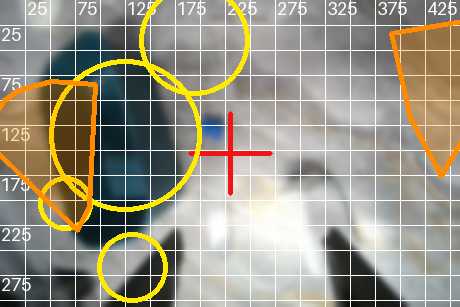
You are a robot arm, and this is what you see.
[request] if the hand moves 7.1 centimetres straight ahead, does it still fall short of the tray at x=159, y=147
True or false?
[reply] true
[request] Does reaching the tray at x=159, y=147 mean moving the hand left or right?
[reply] left
